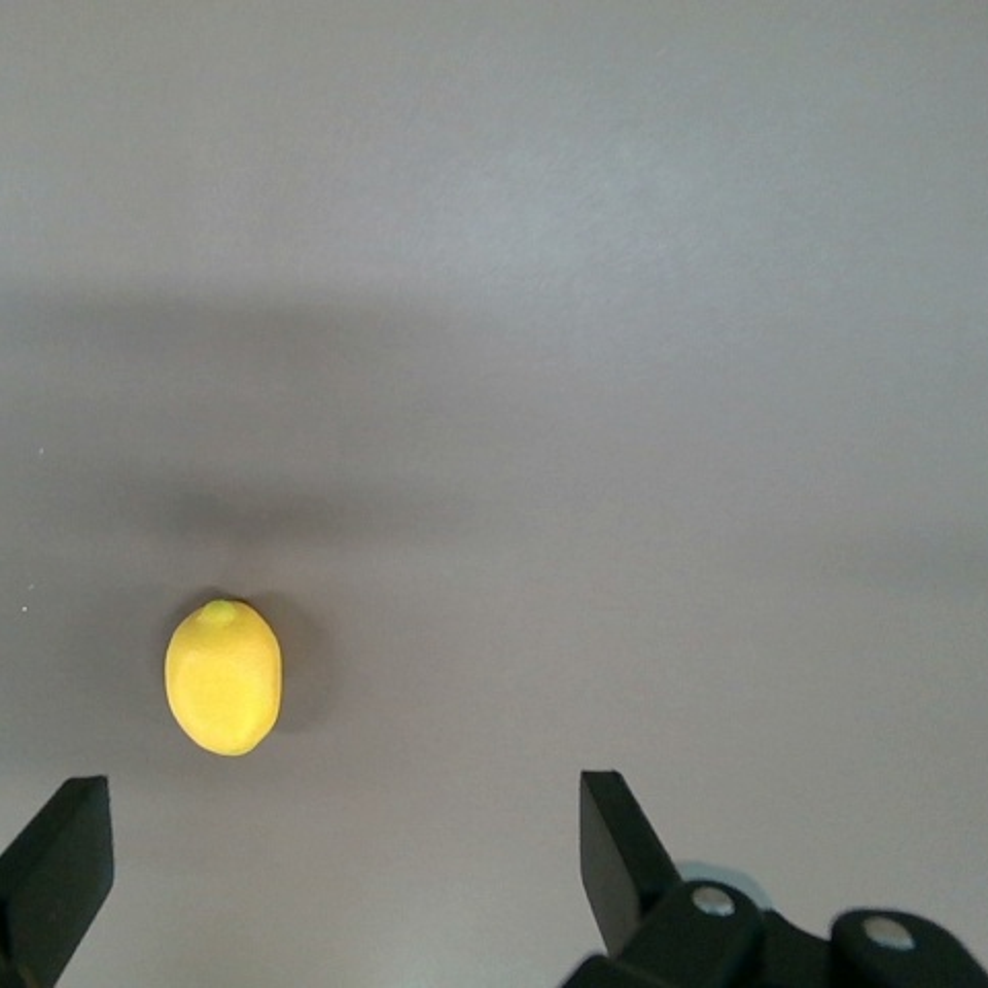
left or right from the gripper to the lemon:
left
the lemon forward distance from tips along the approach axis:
257 mm
